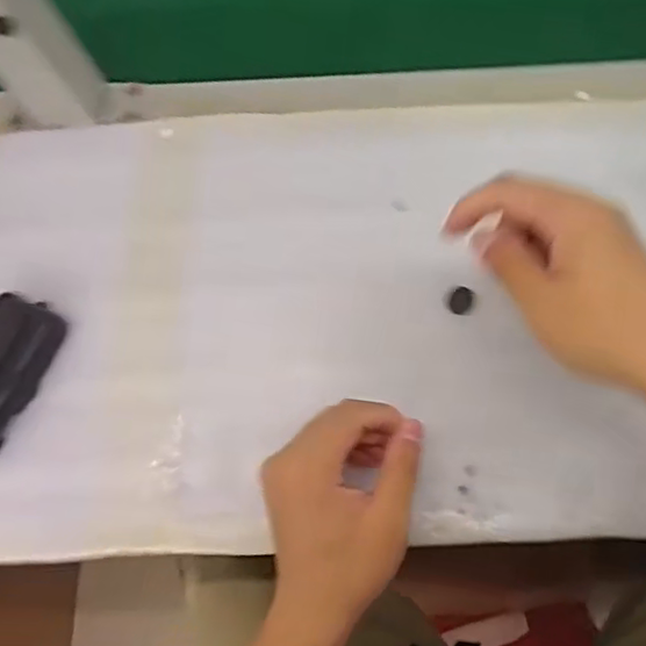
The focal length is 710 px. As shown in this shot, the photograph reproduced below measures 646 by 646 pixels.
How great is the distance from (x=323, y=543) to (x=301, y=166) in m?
0.263

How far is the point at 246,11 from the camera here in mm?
665

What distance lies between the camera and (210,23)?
67.7 cm

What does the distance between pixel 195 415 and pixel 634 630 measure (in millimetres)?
405

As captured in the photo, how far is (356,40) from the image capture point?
648 millimetres

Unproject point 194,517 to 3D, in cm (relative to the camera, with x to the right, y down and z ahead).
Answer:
(-7.7, 12.4, 46.5)

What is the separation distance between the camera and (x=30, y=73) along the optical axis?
0.511m

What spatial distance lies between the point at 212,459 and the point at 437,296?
0.180 metres

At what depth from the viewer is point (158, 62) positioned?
0.698 m

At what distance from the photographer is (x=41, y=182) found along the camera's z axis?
554 millimetres

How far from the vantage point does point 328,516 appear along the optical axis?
1.198ft

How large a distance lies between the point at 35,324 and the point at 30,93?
0.161m

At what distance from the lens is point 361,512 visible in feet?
1.200

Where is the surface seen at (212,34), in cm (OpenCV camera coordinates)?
(-9.5, -26.4, 68.0)

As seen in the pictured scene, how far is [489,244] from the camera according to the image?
0.341m

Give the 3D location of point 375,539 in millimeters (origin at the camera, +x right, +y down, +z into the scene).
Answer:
(29, 113, 366)

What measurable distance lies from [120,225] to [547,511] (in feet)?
1.204
